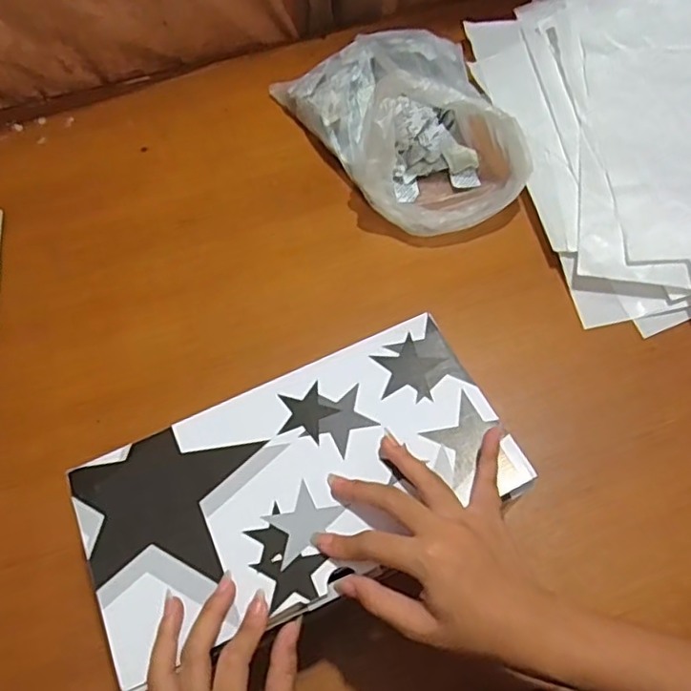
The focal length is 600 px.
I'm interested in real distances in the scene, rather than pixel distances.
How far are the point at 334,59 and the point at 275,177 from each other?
0.142m

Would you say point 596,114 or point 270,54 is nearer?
point 596,114

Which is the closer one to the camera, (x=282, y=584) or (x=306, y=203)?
(x=282, y=584)

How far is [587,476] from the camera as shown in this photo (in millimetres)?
494

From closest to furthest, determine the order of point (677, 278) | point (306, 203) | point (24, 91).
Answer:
point (677, 278), point (306, 203), point (24, 91)

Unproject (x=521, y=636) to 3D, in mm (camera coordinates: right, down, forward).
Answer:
(92, 152, 316)

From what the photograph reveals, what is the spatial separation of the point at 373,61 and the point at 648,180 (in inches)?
11.77

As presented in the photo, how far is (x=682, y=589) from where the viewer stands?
0.452 meters

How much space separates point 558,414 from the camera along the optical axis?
517 mm

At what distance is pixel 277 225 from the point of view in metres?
0.619

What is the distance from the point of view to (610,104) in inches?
25.19

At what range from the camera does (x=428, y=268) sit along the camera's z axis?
1.917 feet

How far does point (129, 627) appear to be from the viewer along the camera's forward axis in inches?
14.14

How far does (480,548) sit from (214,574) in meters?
0.162

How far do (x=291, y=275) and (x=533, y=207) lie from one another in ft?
0.810

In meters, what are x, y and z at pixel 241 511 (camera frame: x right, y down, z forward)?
(-0.067, 0.107, 0.392)

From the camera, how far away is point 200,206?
0.634 metres

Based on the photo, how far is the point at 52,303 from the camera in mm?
586

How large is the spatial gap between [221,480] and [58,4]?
0.508 metres

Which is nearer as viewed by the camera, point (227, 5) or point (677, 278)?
point (677, 278)

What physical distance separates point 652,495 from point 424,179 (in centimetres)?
36.9

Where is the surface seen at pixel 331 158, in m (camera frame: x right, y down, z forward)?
(-0.015, -0.199, 0.647)

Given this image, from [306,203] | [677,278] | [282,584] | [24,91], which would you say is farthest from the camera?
[24,91]
